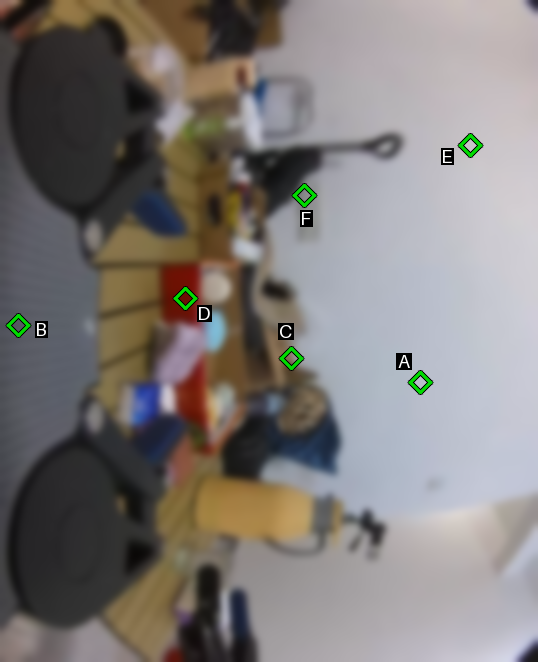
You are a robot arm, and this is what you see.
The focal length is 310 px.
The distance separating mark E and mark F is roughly 81.1 cm.
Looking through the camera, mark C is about 115.1 cm away.
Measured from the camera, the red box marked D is 45.9 cm away.
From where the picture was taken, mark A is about 118.3 cm away.
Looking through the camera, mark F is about 113.2 cm away.
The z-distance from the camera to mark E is 92.5 cm.
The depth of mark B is 3.9 cm.
